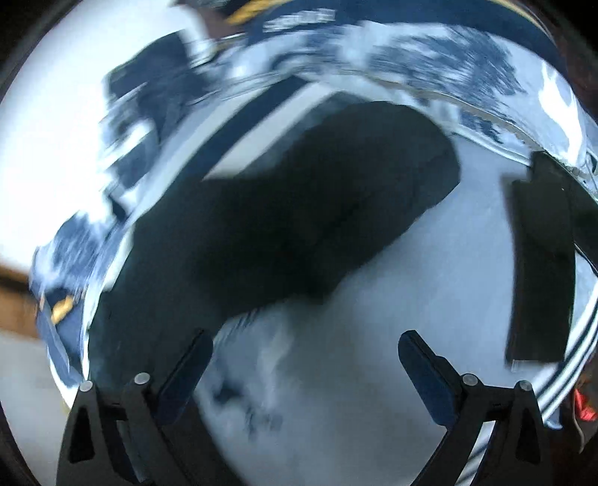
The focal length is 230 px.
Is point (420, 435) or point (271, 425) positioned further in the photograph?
point (271, 425)

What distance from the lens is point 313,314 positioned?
0.189m

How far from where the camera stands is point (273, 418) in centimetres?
18.2

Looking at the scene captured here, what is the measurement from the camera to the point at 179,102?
0.382m

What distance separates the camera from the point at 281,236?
0.651ft

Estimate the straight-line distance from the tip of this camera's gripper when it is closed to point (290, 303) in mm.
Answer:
71

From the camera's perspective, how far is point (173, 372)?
2.81 inches

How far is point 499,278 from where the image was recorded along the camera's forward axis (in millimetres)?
132

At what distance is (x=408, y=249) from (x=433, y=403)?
0.125 m

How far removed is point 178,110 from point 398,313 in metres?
0.587

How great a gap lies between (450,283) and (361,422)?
0.132 meters

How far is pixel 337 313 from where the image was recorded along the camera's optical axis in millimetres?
180

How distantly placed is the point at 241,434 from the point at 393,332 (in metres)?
0.192

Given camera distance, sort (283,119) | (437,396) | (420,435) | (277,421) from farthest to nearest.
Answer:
1. (283,119)
2. (277,421)
3. (420,435)
4. (437,396)

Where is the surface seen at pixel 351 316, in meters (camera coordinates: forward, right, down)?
(0.175, 0.039, 0.041)

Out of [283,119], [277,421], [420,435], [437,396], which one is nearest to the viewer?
[437,396]

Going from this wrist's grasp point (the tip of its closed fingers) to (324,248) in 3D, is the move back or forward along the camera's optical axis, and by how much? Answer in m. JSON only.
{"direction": "forward", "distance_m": 0.055}

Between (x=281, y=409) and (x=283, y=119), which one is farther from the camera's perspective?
(x=283, y=119)

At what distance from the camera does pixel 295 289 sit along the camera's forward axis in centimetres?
19.7

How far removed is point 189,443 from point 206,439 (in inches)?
1.66

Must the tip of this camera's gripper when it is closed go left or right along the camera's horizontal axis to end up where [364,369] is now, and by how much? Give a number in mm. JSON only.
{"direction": "right", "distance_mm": 48}

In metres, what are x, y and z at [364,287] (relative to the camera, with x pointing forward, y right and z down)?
(0.176, 0.050, 0.019)

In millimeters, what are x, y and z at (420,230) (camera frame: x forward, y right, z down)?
(166, 96, -27)

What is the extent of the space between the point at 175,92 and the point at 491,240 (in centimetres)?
63.5

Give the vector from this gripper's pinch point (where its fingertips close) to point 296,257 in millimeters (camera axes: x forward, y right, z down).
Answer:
(66, -6, -42)

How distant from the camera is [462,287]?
145 millimetres

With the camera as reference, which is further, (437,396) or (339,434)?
(339,434)
